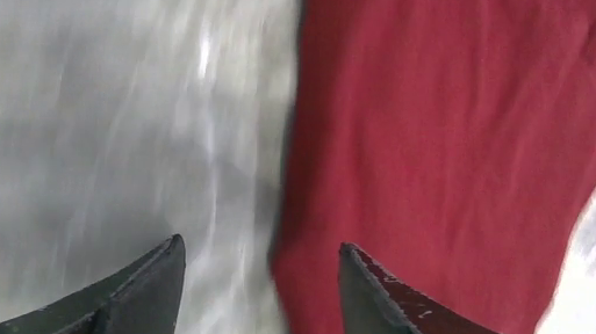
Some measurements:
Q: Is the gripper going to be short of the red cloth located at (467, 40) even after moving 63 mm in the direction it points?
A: yes
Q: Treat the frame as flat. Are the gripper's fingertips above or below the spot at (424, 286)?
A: above
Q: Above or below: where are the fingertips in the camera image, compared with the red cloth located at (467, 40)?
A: below
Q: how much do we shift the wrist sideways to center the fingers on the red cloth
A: 87 mm right
